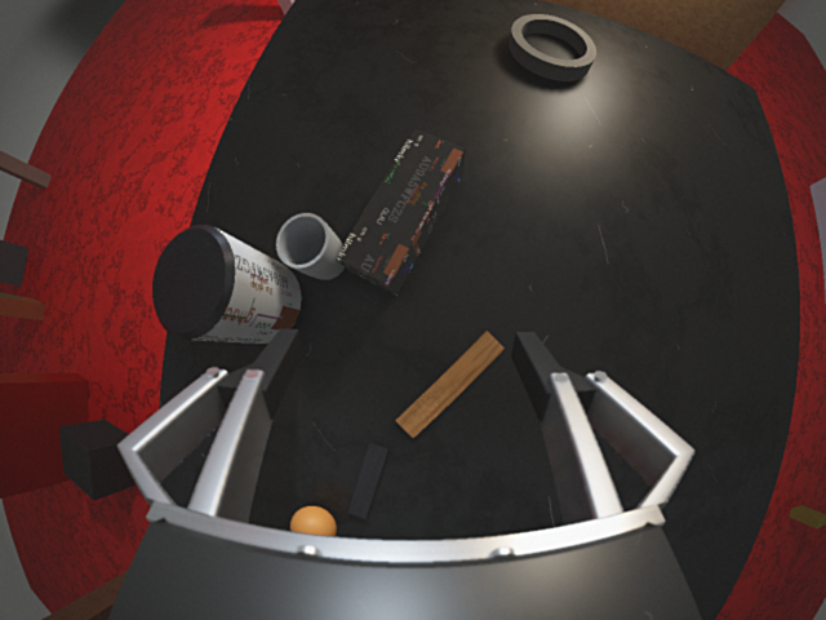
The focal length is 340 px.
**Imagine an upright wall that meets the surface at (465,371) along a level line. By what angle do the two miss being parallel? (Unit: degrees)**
90

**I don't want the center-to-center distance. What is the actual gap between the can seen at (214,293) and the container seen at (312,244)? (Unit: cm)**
1

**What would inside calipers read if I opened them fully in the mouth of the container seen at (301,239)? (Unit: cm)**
4

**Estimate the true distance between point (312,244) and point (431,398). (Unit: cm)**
16

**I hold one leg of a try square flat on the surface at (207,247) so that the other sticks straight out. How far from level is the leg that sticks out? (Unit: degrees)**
90

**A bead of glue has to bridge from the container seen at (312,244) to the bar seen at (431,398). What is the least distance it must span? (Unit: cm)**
12

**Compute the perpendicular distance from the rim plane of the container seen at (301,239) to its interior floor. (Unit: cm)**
5

